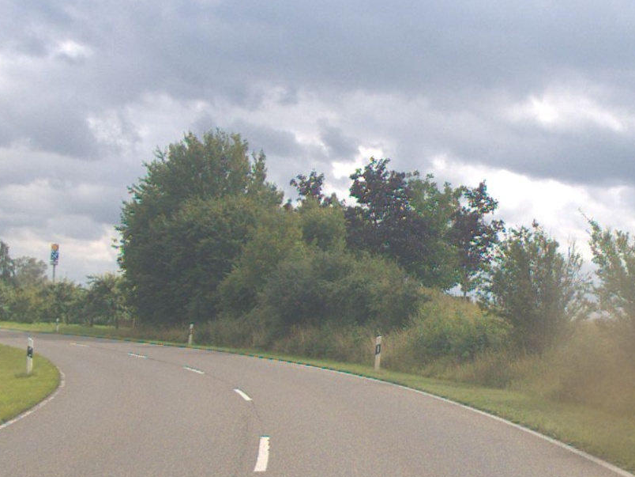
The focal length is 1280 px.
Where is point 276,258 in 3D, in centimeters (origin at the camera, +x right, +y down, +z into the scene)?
(-197, 92, 6246)

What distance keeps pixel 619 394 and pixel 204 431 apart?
310 inches

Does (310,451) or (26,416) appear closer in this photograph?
(310,451)

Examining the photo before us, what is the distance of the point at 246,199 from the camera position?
73.4 metres

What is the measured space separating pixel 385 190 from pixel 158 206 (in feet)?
48.2

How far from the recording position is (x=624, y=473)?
12.8 metres

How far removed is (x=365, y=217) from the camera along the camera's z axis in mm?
70857

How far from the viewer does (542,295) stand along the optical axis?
3225 cm

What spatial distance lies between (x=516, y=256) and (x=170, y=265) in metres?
40.9

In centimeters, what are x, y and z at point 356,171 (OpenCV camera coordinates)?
(217, -353, 7085)

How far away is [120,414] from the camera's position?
21900mm

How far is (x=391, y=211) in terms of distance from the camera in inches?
2745

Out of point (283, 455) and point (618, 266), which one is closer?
point (283, 455)

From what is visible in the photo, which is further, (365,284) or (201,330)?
(201,330)

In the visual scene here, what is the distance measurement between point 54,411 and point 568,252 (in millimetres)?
14379

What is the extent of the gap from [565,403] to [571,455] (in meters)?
9.42

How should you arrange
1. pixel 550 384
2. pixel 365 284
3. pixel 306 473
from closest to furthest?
pixel 306 473, pixel 550 384, pixel 365 284

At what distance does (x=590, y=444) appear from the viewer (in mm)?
15276

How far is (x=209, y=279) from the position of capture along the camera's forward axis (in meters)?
68.9

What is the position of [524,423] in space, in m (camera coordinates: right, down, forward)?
(3.10, 2.65, 18.89)

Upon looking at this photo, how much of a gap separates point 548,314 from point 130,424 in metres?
14.9

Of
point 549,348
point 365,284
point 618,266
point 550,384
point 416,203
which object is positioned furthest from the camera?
point 416,203

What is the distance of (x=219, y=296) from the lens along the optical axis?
66.8 m
